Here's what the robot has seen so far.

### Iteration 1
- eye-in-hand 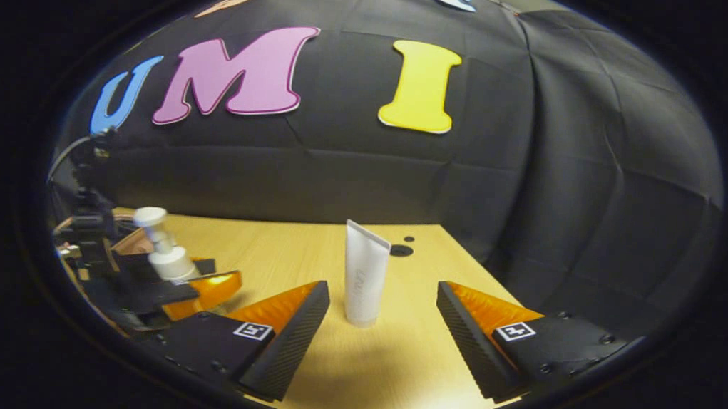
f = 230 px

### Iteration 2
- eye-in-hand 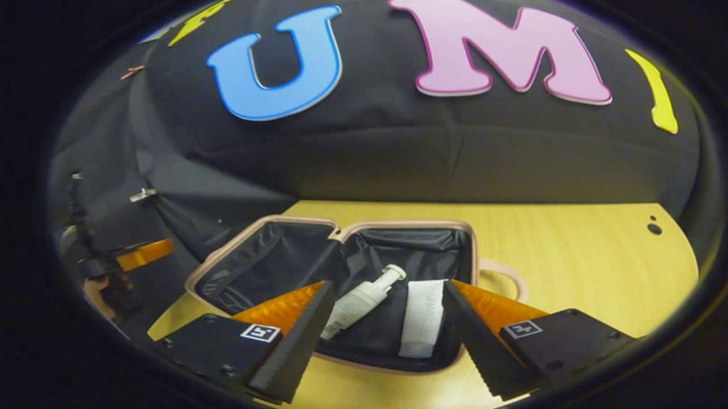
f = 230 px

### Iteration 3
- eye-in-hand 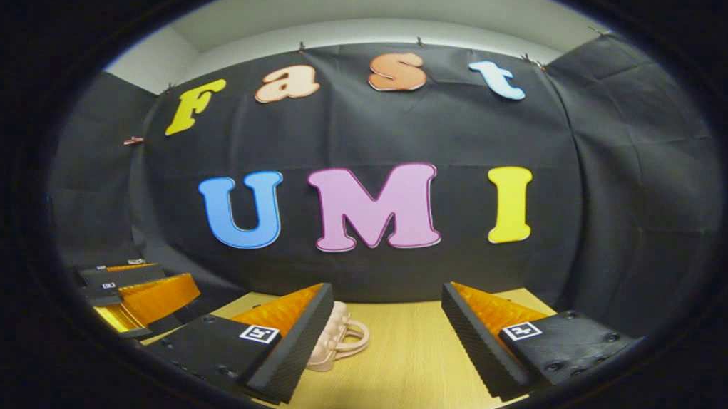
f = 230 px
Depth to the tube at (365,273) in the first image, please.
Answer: 20.0 cm
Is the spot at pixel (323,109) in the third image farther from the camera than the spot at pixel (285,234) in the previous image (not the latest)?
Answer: yes
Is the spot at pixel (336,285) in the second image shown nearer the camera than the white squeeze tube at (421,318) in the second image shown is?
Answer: no
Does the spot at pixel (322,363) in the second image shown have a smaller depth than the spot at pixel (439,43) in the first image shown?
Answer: yes
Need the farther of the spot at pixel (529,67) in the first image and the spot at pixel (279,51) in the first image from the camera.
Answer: the spot at pixel (529,67) in the first image
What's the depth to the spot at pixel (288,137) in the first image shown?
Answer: 40.7 cm
